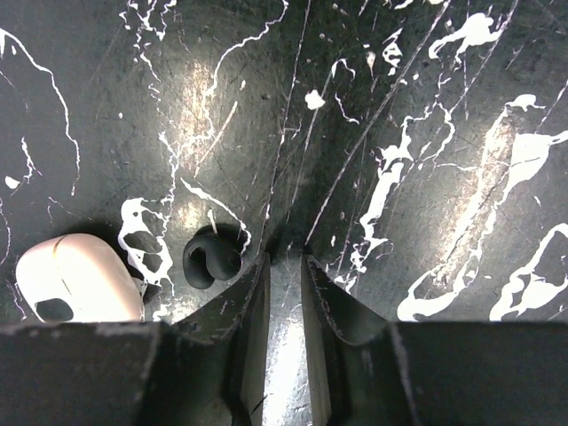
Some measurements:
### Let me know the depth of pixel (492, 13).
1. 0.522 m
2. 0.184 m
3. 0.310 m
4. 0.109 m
4

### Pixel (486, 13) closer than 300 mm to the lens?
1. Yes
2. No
1

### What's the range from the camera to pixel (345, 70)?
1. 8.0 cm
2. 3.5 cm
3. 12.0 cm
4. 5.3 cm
3

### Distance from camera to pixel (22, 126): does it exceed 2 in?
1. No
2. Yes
2

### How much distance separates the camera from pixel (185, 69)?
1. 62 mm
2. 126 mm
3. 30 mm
2

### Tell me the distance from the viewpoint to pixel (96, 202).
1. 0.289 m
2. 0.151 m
2

